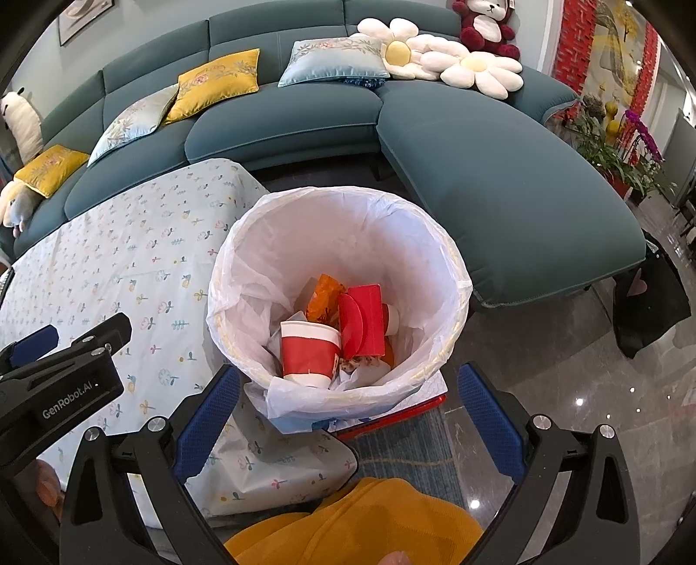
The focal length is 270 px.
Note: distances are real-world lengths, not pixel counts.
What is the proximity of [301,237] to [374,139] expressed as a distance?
73.7cm

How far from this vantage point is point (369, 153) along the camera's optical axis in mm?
1042

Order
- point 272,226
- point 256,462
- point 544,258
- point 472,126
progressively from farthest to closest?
point 472,126 > point 544,258 > point 272,226 > point 256,462

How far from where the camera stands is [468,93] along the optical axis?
0.810 metres

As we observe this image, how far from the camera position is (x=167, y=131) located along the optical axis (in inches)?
28.36

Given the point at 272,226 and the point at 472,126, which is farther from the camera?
the point at 472,126

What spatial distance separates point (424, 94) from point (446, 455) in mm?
1127

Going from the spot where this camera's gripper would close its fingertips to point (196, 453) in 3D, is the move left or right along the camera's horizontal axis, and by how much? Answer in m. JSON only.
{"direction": "left", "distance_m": 0.052}

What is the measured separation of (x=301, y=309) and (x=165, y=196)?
327 mm

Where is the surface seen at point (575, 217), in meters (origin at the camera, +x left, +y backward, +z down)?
(-0.498, -0.423, -0.164)

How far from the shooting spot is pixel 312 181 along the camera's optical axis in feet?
3.570

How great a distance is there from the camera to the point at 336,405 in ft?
0.579

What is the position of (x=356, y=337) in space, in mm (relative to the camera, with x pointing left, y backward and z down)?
(-8, -341, 58)

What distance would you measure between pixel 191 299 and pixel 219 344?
0.090 meters

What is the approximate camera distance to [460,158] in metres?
0.508

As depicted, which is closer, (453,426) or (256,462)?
(256,462)

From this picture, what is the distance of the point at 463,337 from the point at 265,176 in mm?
1048

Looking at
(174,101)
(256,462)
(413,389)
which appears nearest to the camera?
(413,389)

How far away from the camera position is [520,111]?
773mm

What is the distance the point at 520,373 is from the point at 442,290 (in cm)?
58.6

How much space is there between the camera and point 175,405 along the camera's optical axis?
0.637ft

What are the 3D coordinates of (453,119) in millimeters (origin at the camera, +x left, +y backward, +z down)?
(-300, -619, -497)

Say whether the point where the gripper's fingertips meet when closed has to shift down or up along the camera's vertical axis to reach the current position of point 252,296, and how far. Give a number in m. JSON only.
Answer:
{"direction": "up", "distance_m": 0.032}

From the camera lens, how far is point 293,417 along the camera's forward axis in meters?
0.184

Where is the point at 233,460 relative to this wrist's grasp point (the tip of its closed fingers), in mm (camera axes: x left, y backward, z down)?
(103, -58, 111)

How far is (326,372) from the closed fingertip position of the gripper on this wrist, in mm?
212
